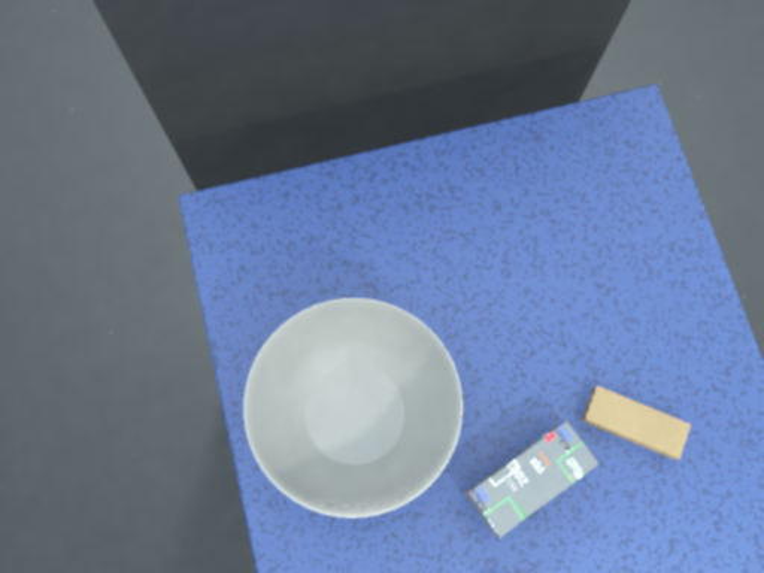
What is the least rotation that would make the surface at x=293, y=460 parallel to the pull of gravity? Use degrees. 45
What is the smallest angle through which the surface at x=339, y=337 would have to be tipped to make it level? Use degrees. 44
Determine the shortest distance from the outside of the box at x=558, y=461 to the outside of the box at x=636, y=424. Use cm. 2.3
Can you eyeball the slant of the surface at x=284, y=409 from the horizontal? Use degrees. 40
